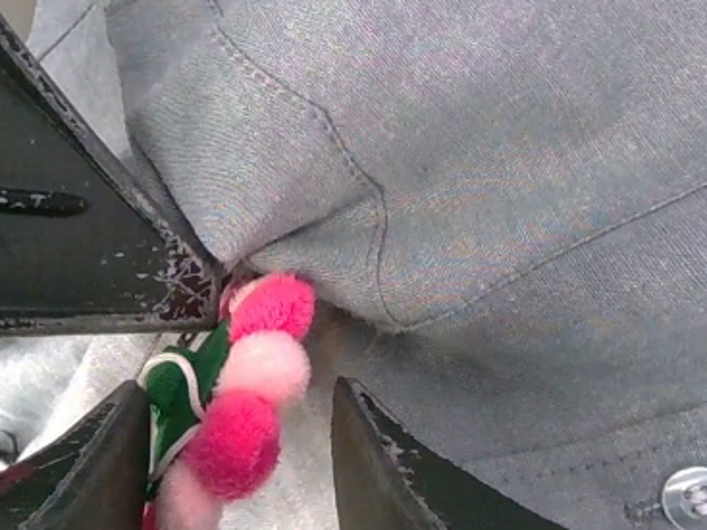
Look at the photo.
Which side of the garment seen at column 526, row 79 are the gripper jaws on in the image, right or left?
Left
Would the gripper's fingertips pass the garment seen at column 526, row 79 on a forward move of 72 millimeters?
Yes
